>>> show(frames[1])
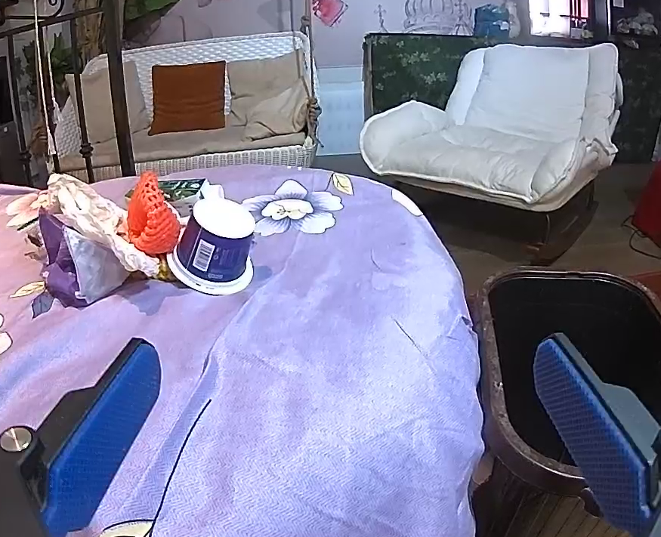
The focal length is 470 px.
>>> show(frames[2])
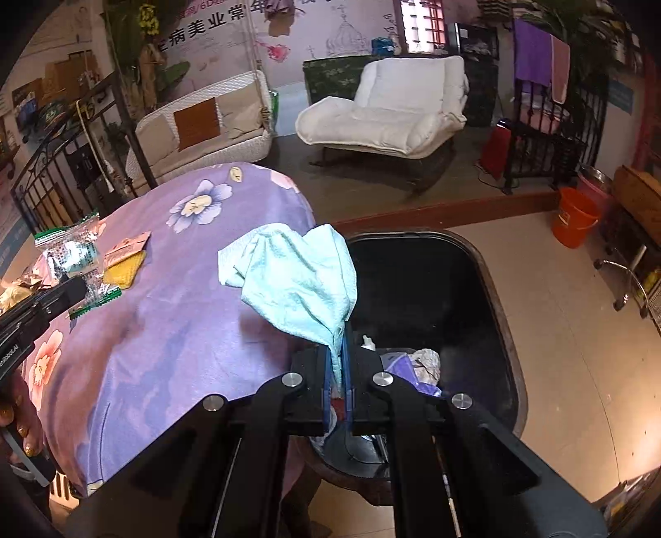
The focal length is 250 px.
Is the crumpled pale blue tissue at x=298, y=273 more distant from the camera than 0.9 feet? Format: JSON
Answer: {"estimate": false}
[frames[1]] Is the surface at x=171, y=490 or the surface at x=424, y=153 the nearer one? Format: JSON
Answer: {"estimate": "surface at x=171, y=490"}
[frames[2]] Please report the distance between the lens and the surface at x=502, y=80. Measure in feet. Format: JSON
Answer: {"estimate_ft": 5.2}
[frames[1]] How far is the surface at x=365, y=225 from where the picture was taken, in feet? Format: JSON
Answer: {"estimate_ft": 1.8}
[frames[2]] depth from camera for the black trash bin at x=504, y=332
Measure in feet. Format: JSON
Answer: {"estimate_ft": 0.7}
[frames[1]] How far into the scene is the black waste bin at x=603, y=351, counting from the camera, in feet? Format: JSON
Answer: {"estimate_ft": 1.6}
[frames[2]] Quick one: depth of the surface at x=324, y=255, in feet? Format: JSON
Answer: {"estimate_ft": 0.4}
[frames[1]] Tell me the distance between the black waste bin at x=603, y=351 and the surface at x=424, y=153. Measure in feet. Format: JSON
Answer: {"estimate_ft": 3.5}
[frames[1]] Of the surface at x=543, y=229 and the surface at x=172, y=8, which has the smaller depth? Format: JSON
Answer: {"estimate": "surface at x=543, y=229"}
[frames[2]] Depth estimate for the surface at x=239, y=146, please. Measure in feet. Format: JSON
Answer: {"estimate_ft": 4.1}
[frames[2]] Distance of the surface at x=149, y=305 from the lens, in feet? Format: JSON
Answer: {"estimate_ft": 0.8}
